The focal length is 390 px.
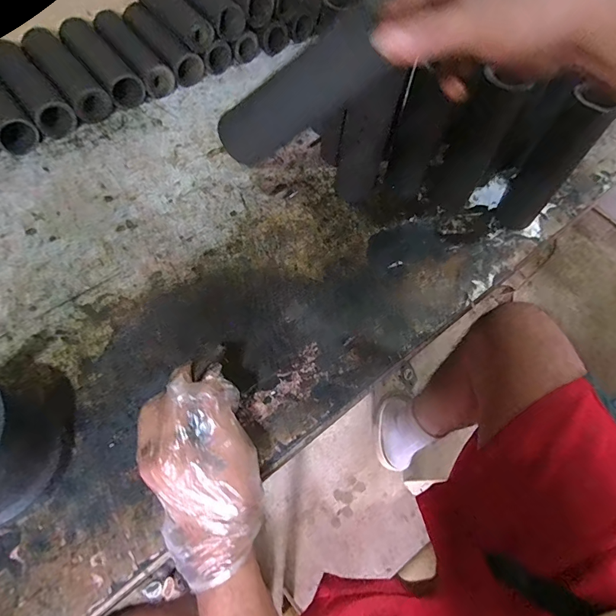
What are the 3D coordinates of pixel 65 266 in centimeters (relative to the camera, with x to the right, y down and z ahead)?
(-29.6, -5.0, 47.4)

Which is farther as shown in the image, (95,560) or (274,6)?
(274,6)

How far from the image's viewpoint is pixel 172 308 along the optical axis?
0.453 m

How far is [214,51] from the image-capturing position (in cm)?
63.4

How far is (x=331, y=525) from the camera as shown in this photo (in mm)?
835

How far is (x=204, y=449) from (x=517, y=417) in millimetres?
397

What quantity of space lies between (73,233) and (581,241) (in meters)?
1.185

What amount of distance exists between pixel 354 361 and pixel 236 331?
13.8 cm

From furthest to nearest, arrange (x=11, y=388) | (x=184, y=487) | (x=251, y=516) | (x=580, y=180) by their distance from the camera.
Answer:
(x=580, y=180) → (x=11, y=388) → (x=251, y=516) → (x=184, y=487)

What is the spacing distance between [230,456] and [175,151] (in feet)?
1.562

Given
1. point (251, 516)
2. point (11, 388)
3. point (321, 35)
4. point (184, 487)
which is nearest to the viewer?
point (184, 487)

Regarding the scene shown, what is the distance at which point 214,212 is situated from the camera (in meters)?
0.534

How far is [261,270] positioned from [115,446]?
25.0 centimetres

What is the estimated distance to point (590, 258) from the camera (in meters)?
1.057

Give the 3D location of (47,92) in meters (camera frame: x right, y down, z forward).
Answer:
(-0.384, -0.318, 0.573)

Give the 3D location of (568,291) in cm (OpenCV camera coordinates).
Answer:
(70.5, -4.4, 105.5)

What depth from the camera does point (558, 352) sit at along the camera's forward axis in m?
0.492

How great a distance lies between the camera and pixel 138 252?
0.492m

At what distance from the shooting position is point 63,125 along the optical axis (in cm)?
56.5

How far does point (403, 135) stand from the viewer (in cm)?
57.2

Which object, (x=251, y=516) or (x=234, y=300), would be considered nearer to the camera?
(x=251, y=516)

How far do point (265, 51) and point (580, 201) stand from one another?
1.942 feet

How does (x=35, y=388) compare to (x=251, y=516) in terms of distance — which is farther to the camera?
(x=35, y=388)
